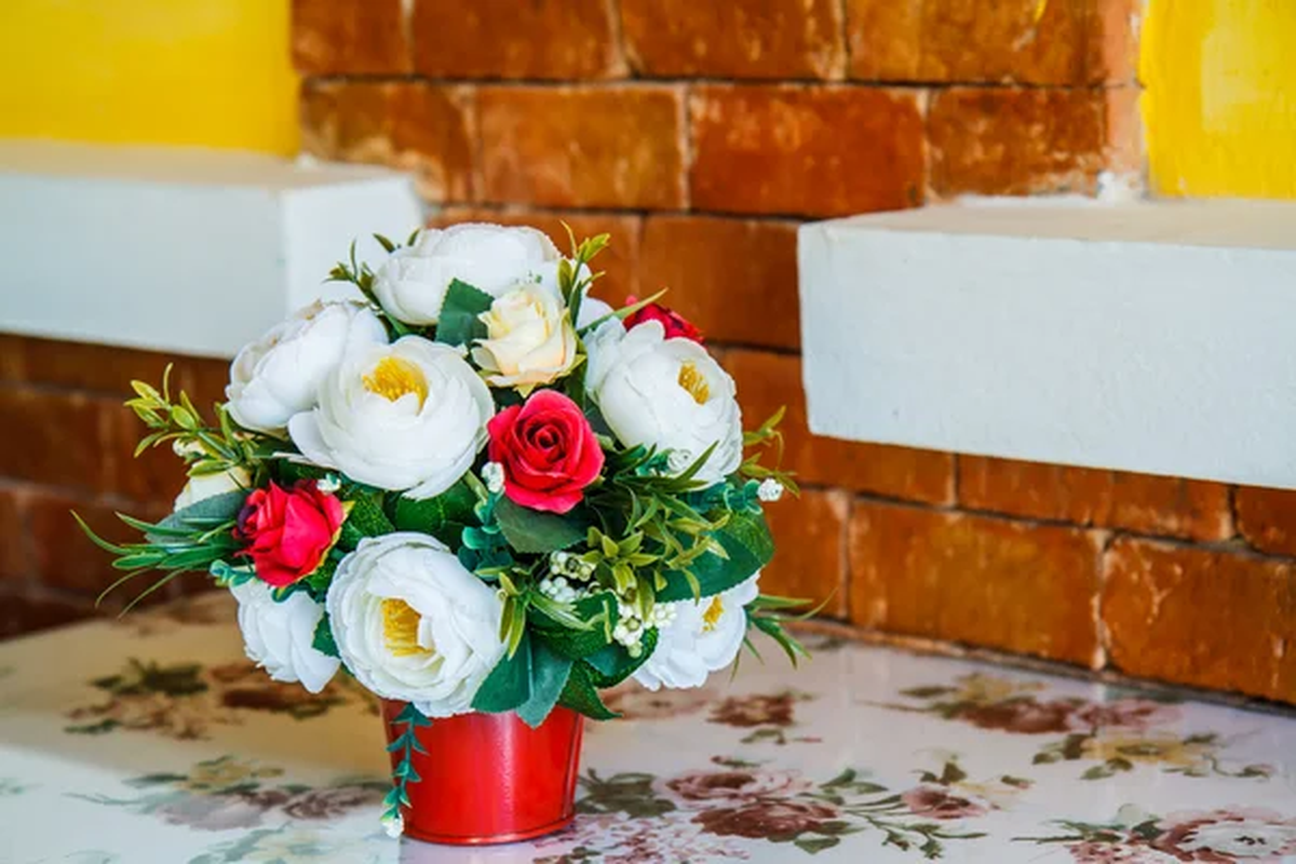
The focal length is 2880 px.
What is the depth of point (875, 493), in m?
1.528
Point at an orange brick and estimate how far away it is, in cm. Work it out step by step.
Pixel: (1098, 497)
Edges: (960, 480), (1230, 517)
Size in the image = √((1230 - 960)² + (517 - 480)²) = 273 px
Physical size ≈ 13.7 cm
Distance = focal length · physical size / size in the image = 2880 · 13.7 / 273 = 144.5 cm
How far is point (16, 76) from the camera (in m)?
1.890
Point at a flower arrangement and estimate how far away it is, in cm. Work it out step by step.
Pixel: (471, 491)
Edges: (83, 523), (776, 497)
Size in the image = √((776 - 83)² + (523 - 497)²) = 693 px
Physical size ≈ 28.8 cm
Distance = focal length · physical size / size in the image = 2880 · 28.8 / 693 = 119.7 cm
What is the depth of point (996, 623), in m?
1.494
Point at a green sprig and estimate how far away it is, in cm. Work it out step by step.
Pixel: (405, 761)
Edges: (394, 819), (413, 705)
Size in the image = √((413 - 394)² + (819 - 705)²) = 116 px
Physical size ≈ 5.0 cm
Distance = focal length · physical size / size in the image = 2880 · 5.0 / 116 = 124.1 cm
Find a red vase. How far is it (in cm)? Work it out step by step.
Pixel: (491, 776)
Edges: (409, 785), (577, 770)
Size in the image = √((577 - 409)² + (785 - 770)²) = 169 px
Physical size ≈ 7.4 cm
Distance = focal length · physical size / size in the image = 2880 · 7.4 / 169 = 126.1 cm
